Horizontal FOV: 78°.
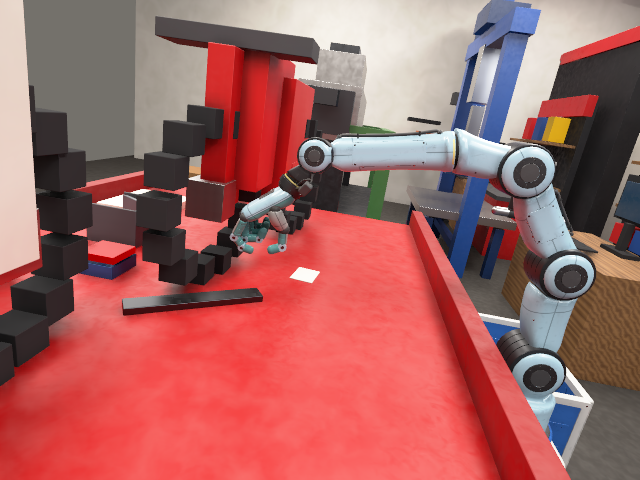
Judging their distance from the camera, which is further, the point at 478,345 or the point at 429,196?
the point at 429,196

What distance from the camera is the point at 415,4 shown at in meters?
6.499

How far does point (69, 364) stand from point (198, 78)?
7.502 metres

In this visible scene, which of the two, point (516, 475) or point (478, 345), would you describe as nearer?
point (516, 475)

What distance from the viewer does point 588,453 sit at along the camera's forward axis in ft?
6.226

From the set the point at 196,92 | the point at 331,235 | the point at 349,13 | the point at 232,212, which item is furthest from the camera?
the point at 196,92

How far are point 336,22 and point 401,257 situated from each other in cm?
638.8

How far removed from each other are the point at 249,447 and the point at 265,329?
33.0cm

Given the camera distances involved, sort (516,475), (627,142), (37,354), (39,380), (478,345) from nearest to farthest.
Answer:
(516,475), (39,380), (37,354), (478,345), (627,142)

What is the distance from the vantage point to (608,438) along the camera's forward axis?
2.021 meters

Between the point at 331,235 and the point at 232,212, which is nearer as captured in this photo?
the point at 232,212

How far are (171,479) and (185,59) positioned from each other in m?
7.897

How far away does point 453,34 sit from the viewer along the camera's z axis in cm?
655.1

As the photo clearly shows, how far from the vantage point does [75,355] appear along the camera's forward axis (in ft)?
2.343

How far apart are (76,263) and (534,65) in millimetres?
7575

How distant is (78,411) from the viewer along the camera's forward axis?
1.953 ft

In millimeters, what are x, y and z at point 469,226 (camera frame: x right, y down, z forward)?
(1438, -130, 3831)

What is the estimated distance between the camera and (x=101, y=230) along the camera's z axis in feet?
3.994

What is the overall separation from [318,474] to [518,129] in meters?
7.475

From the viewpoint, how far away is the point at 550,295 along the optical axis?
87.0 centimetres

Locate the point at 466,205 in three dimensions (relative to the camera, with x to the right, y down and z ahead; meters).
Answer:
(1.390, -0.327, 3.779)

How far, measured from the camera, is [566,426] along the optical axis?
1.148 metres

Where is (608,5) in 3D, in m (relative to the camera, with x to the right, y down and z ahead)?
(4.473, -3.636, 6.177)
